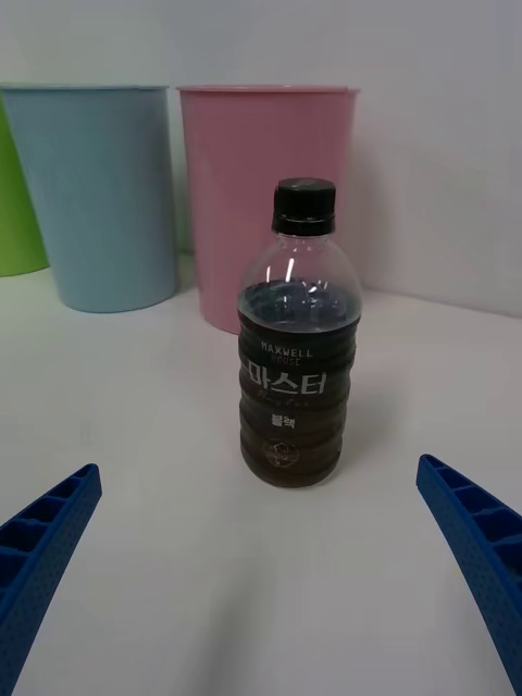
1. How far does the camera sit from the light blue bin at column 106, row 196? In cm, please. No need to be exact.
42 centimetres
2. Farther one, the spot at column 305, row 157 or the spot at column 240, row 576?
the spot at column 305, row 157
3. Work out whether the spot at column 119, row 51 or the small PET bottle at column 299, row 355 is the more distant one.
the spot at column 119, row 51
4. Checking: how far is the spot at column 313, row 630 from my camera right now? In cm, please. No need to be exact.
21 centimetres
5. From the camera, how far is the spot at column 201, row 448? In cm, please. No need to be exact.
31 centimetres
